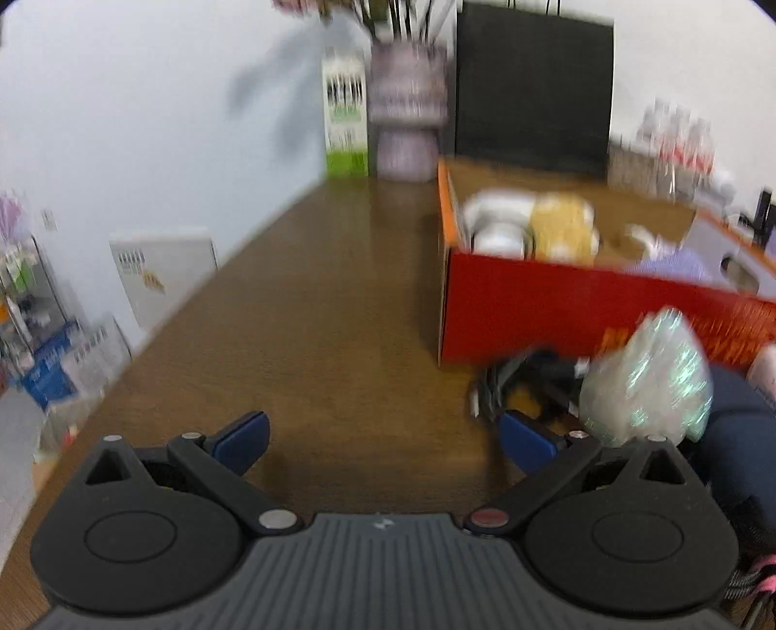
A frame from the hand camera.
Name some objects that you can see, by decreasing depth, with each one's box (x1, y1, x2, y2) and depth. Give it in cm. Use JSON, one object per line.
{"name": "clear plastic bottle", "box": [637, 108, 657, 147], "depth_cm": 49.4}
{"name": "green white carton", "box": [322, 52, 369, 176], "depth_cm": 49.3}
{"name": "clear plastic bottle", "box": [651, 98, 670, 154], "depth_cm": 46.8}
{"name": "black rectangular panel", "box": [456, 3, 614, 177], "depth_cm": 44.7}
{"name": "white tape roll", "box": [462, 189, 536, 233], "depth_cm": 30.4}
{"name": "red cardboard box", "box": [438, 158, 776, 367], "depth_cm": 17.0}
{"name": "black headphones", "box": [469, 347, 589, 423], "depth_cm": 16.9}
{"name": "crumpled plastic bag", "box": [579, 308, 713, 446], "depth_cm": 11.4}

